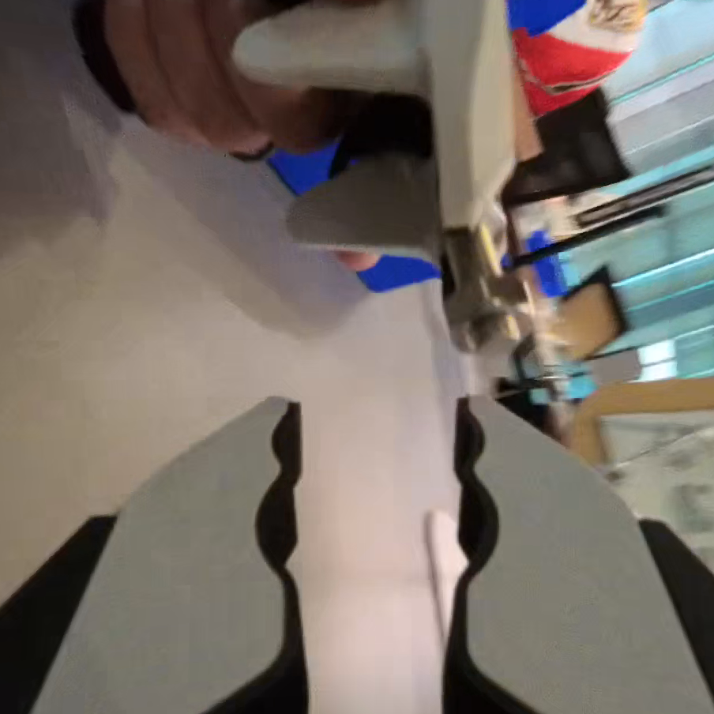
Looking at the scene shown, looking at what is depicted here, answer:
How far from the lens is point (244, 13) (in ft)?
0.605

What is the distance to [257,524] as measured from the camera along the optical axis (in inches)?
3.52

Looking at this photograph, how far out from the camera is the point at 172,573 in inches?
3.17

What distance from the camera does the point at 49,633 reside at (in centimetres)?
7.2

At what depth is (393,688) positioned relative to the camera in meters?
0.317

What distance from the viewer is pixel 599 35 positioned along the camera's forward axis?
1.249 metres

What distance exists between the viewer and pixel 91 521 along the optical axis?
9.0 centimetres

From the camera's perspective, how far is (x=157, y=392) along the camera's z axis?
0.231 meters
